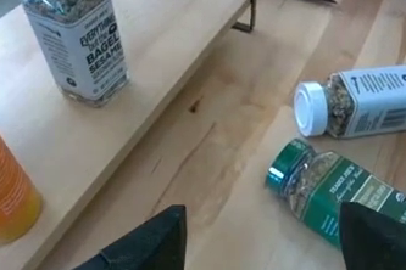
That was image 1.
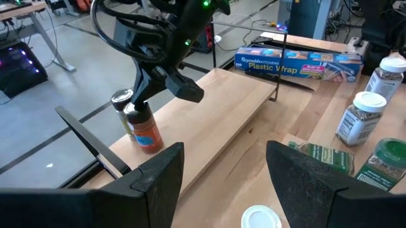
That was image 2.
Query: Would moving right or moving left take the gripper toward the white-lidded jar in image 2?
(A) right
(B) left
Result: A
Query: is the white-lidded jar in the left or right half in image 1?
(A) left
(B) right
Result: A
